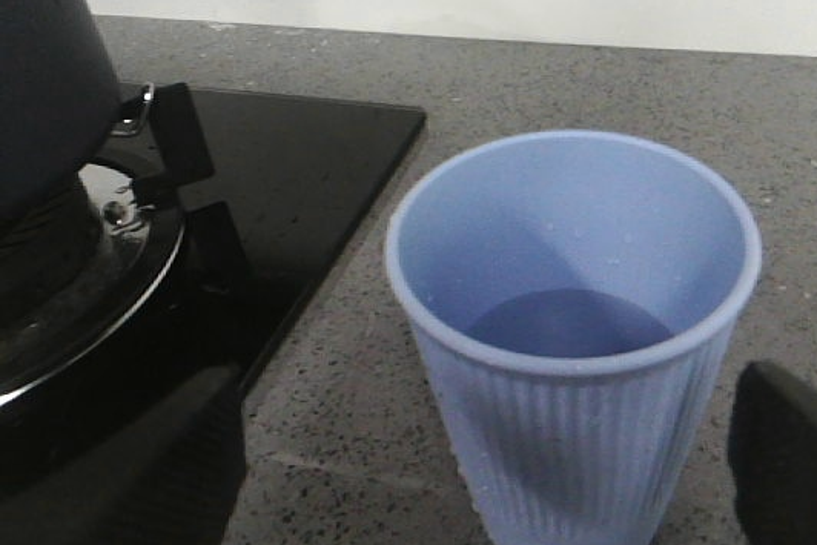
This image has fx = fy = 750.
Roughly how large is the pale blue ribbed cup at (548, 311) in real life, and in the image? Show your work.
Physical size ≈ 10.7 cm
Edges: (474, 501), (618, 135)
Apparent size = √((618 − 474)² + (501 − 135)²) = 393 px
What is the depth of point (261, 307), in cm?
30.5
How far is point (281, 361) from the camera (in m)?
0.285
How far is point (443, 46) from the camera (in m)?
0.493
